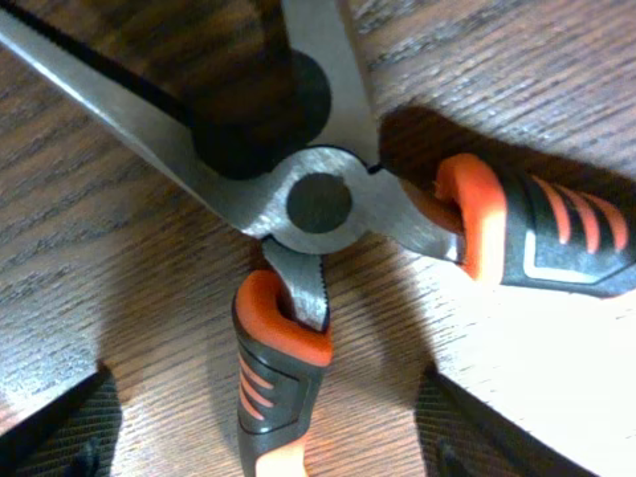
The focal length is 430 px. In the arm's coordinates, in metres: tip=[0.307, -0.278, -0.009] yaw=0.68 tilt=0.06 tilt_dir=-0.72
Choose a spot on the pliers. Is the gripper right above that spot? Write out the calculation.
Pliers: at (542, 236)
Going straight down, the gripper lands at: (265, 394)
Error right in the image ≈ 0.038 m
Error up in the image ≈ 0.048 m
Image right, in the arm's axes = (cos(yaw), sin(yaw)) = (cos(0.68), sin(0.68)) = (0.778, 0.629)
Image up, in the arm's axes = (-sin(yaw), cos(yaw)) = (-0.629, 0.778)
Move = error right × image right + error up × image up = 0.038 × (0.778, 0.629) + 0.048 × (-0.629, 0.778) = (-0.001, 0.061) m
Goal = tip + move = (0.307, -0.278) + (-0.001, 0.061) = (0.306, -0.217) m
Distance to move = √((-0.001)² + 0.061²) = 0.061 m
Lined up (within 0.02 m)? 0.061 ≥ 0.02, so no
